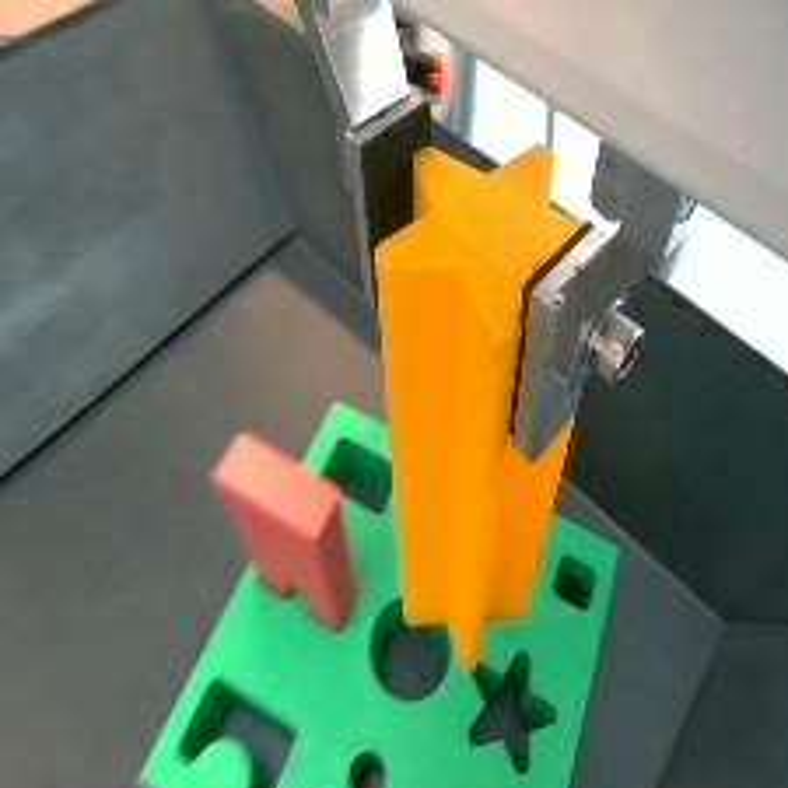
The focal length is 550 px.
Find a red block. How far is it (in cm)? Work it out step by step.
Location: (281, 530)
Edge pixels: (211, 477), (352, 569)
Apparent span = √((352 - 211)² + (569 - 477)²) = 168 px
Physical span ≈ 9.0 cm
Distance = focal length · physical span / apparent span = 550 · 9.0 / 168 = 29.5 cm
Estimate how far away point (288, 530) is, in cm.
27.7
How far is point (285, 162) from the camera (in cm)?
54.6
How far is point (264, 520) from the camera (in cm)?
28.3
